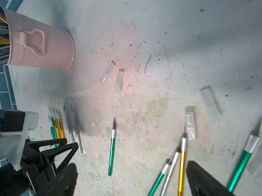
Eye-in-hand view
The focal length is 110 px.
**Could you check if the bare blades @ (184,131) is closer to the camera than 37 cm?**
yes

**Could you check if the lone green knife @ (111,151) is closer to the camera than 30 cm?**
yes

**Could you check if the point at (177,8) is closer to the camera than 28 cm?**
yes

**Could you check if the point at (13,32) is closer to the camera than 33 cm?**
yes

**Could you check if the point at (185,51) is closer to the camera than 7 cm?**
no

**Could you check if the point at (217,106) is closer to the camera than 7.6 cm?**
no

